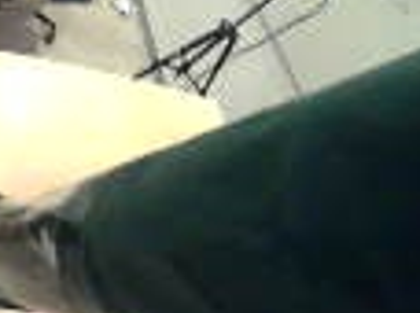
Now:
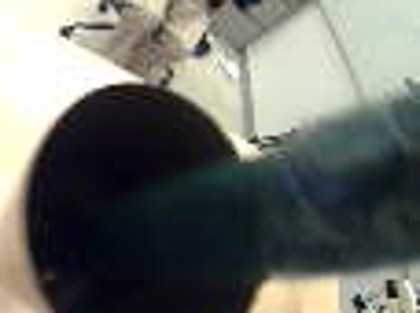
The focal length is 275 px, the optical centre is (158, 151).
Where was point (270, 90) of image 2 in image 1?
[164, 14]
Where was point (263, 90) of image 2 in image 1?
[158, 16]
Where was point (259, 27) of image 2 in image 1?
out of view
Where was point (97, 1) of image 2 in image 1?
out of view
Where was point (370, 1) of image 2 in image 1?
out of view
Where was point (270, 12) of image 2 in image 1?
out of view
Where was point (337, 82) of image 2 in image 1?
out of view
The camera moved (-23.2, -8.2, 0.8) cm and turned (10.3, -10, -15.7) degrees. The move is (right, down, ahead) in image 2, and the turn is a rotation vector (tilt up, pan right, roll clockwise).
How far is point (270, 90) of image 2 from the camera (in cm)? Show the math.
Same point in image 1: (164, 14)
Lens distortion: too large to triangulate
Depth by eye ≈ 195.0 cm
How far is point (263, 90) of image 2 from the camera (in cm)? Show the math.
Same point in image 1: (158, 16)
Lens distortion: too large to triangulate
Depth by eye ≈ 201.2 cm
